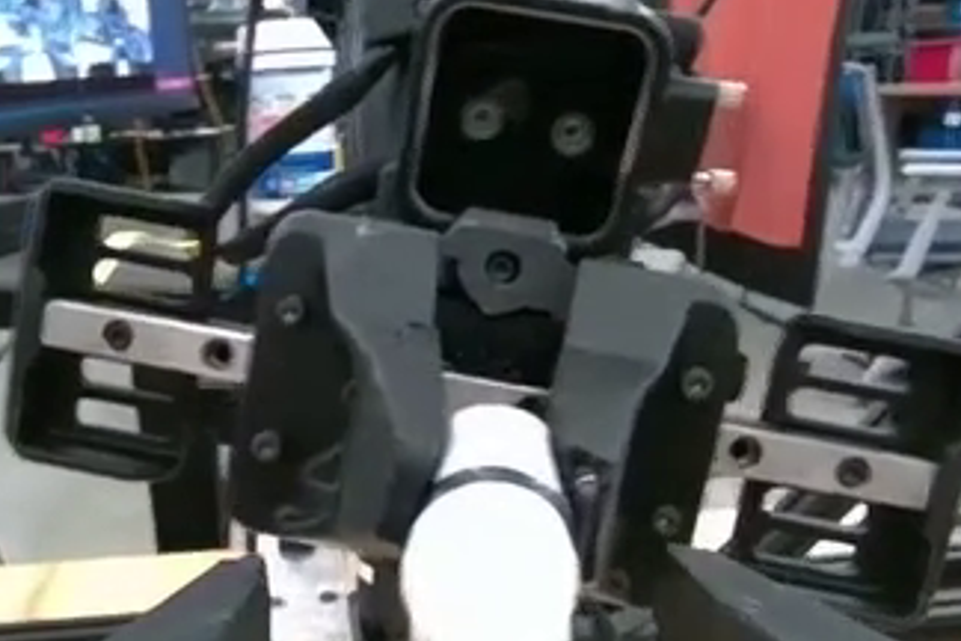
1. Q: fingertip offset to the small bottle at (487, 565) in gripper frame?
0.1 centimetres right, 1.0 centimetres up, 1.5 centimetres back.
